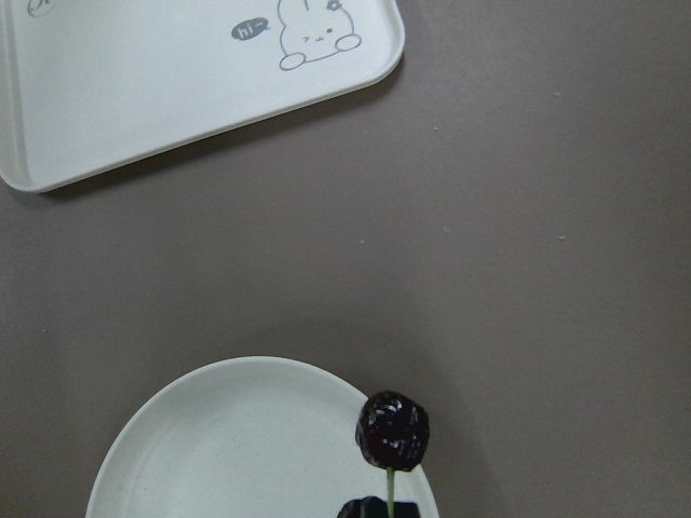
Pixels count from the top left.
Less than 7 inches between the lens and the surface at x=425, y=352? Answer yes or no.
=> no
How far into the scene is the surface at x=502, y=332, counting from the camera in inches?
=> roughly 11.5 inches
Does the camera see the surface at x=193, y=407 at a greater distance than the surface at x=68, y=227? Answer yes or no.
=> no
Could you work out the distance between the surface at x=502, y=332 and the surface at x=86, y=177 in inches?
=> roughly 11.9 inches
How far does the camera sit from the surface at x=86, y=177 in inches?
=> roughly 14.0 inches
